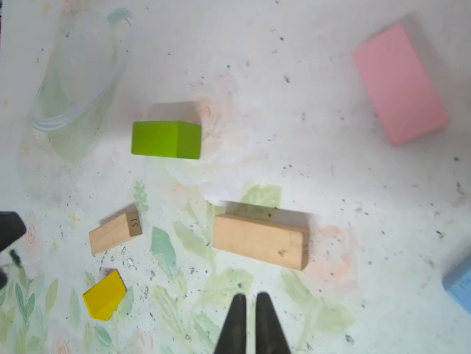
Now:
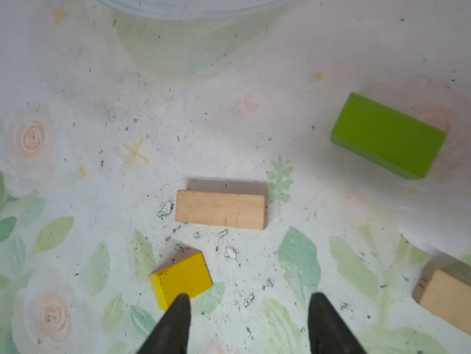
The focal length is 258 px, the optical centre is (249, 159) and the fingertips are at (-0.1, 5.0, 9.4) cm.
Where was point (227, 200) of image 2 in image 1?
[110, 226]
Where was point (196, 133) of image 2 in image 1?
[97, 189]
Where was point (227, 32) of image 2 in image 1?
[95, 114]
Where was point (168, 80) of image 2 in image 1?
[78, 161]
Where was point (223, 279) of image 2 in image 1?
[131, 283]
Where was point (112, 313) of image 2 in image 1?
[87, 337]
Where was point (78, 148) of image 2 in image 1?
[50, 230]
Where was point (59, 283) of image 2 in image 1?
[60, 328]
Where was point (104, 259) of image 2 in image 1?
[76, 300]
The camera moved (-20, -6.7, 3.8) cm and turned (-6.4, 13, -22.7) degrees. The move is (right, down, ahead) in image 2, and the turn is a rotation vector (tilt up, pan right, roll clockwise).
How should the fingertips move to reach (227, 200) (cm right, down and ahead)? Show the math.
Match in image 1: (110, 226)
Lens distortion: small
Without the rotation = (110, 226) rotated by (6.4, -13, 22.7) degrees = (13, 125)
Shift in x = 13 − 227 = -214 px
Pixels from centre = 13 − 249 = -236 px
Depth = (focal length × move right − pixels from centre × move ahead) / shift = (258 × (-20) − (-236) × 3.8) / (-214) = (-5160 − (-896.8)) / (-214) = -4263.2 / (-214) = 19.9 cm
Right of the camera ≈ -1.7 cm
Down from the camera ≈ 2.9 cm
From the fingertips = (right, down, depth) − fingertips = (-1.7, 2.9, 19.9) − (-0.1, 5.0, 9.4) = (-1.6, -2.1, 10.5) cm
Would the fingertips close on that exact spot? no
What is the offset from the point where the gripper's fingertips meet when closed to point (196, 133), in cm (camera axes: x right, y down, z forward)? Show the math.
Match in image 1: (97, 189)
Lens distortion: small
Without the rotation = (97, 189) rotated by (6.4, -13, 22.7) degrees = (10, 78)
Shift in x = 10 − 196 = -186 px
Pixels from centre = 10 − 249 = -239 px
Depth = (focal length × move right − pixels from centre × move ahead) / shift = (258 × (-20) − (-239) × 3.8) / (-186) = (-5160 − (-908.2)) / (-186) = -4251.8 / (-186) = 22.9 cm
Right of the camera ≈ -4.7 cm
Down from the camera ≈ -2.1 cm
From the fingertips = (right, down, depth) − fingertips = (-4.7, -2.1, 22.9) − (-0.1, 5.0, 9.4) = (-4.6, -7.1, 13.5) cm
Would the fingertips close on that exact spot? no
